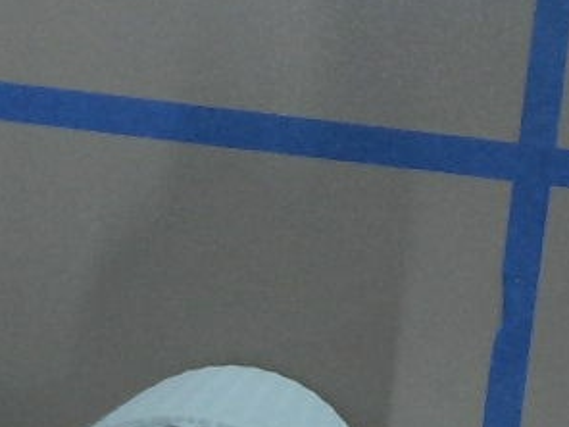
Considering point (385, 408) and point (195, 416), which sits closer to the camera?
point (195, 416)

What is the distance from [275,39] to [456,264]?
76 mm

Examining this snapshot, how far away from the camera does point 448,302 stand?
0.759 feet

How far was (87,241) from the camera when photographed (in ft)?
0.797

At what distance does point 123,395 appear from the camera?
0.797 ft

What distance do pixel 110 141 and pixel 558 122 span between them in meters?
0.118

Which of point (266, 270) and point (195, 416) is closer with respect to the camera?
point (195, 416)

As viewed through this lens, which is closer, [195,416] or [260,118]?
[195,416]

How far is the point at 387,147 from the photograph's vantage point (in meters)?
0.232

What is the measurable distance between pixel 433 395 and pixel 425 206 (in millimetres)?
50

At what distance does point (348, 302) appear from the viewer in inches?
9.24

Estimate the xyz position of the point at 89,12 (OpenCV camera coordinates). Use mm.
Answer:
(-50, -53, 242)

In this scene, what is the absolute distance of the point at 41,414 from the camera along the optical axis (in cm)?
24.5

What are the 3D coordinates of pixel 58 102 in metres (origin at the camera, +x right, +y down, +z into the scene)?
(-0.058, -0.029, 0.243)

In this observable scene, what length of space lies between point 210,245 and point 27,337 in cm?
5.4

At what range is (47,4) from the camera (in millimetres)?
243

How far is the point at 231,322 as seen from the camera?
0.783 feet

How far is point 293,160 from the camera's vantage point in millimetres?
236

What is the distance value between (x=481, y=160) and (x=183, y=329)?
90mm

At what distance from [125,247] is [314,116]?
0.060 metres

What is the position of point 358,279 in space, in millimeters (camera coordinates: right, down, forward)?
(20, 18, 234)
